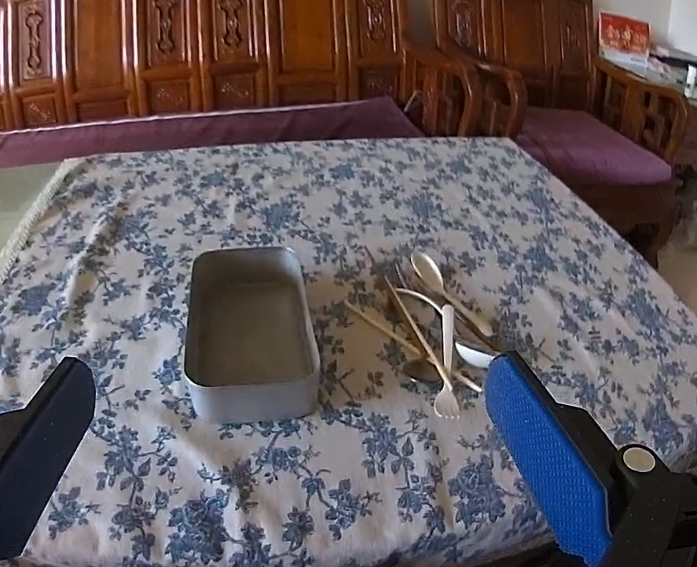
the empty grey rectangular metal tin near (251,332) range from camera: 0.52m.
closer to camera (the blue-and-white floral tablecloth near (212,483) vs the surface at (647,20)): The blue-and-white floral tablecloth near (212,483).
nearer item, the surface at (313,196) vs the surface at (503,285): The surface at (503,285).
lens-to-surface at (138,463) distance: 0.38m.
